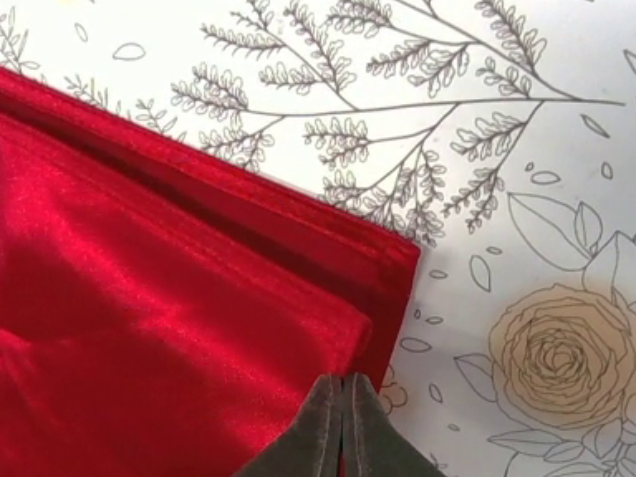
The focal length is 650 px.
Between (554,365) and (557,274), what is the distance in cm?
2.4

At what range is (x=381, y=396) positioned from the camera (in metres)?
0.18

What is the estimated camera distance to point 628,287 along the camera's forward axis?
0.503 ft

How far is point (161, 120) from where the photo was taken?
198mm

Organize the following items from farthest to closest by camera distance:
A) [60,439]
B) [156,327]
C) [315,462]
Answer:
[60,439]
[156,327]
[315,462]

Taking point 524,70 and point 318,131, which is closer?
point 524,70

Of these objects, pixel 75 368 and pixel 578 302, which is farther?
pixel 75 368

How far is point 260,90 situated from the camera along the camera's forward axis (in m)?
0.18

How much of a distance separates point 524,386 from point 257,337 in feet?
0.26

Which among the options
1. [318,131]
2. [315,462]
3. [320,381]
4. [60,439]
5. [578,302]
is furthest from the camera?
[60,439]

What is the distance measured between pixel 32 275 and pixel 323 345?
10.7cm

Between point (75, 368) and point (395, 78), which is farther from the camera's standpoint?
point (75, 368)

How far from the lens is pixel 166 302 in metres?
0.20

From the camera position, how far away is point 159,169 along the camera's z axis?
7.91 inches

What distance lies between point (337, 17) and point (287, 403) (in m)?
0.11

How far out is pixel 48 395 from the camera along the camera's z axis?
0.23 m

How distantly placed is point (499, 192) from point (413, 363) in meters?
0.05

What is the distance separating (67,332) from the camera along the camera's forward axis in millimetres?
225

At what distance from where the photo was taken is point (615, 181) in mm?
151

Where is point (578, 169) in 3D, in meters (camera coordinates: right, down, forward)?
(0.062, -0.016, 0.154)

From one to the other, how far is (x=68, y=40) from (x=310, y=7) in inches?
3.17

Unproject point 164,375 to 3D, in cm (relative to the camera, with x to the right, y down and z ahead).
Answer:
(-5.0, 4.4, 21.1)

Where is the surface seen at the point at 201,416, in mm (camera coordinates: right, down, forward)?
(-38, 58, 208)
